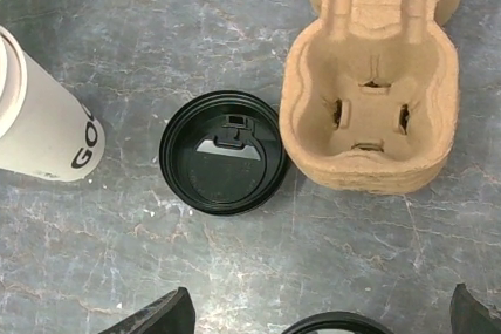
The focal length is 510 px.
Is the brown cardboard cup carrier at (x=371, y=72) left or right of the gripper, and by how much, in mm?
Right by 32 mm

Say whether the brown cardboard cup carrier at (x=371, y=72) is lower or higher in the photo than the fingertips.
Higher

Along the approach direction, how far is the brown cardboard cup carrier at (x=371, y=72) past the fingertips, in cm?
22.0 cm

